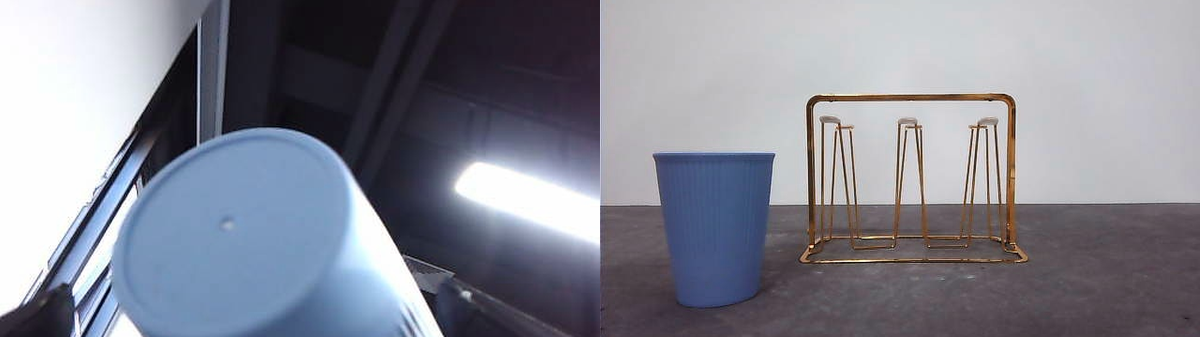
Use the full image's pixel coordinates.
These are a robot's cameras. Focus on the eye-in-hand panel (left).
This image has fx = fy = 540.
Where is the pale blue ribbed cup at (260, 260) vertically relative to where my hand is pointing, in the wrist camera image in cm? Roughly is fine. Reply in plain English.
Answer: Estimate: 2 cm up.
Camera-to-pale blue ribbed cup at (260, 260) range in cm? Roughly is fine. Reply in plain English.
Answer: It's 10 cm away.
